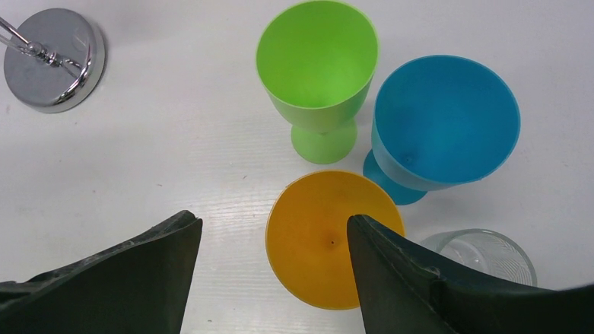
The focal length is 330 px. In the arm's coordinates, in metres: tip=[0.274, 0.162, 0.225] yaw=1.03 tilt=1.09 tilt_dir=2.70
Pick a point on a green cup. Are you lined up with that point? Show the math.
Green cup: at (317, 53)
Where the gripper would land if lowered straight down: (301, 234)
Offset right in the picture ≈ 0.017 m
Offset up in the picture ≈ 0.143 m
Picture right, in the arm's axes = (cos(yaw), sin(yaw)) = (cos(1.03), sin(1.03)) = (0.515, 0.857)
Picture up, in the arm's axes = (-sin(yaw), cos(yaw)) = (-0.857, 0.515)
Move = offset right × picture right + offset up × picture up = 0.017 × (0.515, 0.857) + 0.143 × (-0.857, 0.515) = (-0.114, 0.088) m
Goal = tip + move = (0.274, 0.162) + (-0.114, 0.088) = (0.160, 0.250) m
Length of the move = √((-0.114)² + 0.088²) = 0.144 m
Lined up (within 0.02 m)? 0.144 ≥ 0.02, so no
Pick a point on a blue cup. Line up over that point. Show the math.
Blue cup: at (447, 114)
Where the gripper would land if lowered straight down: (301, 234)
Offset right in the picture ≈ 0.115 m
Offset up in the picture ≈ 0.091 m
Picture right, in the arm's axes = (cos(yaw), sin(yaw)) = (cos(1.03), sin(1.03)) = (0.515, 0.857)
Picture up, in the arm's axes = (-sin(yaw), cos(yaw)) = (-0.857, 0.515)
Move = offset right × picture right + offset up × picture up = 0.115 × (0.515, 0.857) + 0.091 × (-0.857, 0.515) = (-0.019, 0.145) m
Goal = tip + move = (0.274, 0.162) + (-0.019, 0.145) = (0.255, 0.307) m
Length of the move = √((-0.019)² + 0.145²) = 0.146 m
Lined up before moving (within 0.02 m)? 0.146 ≥ 0.02, so no
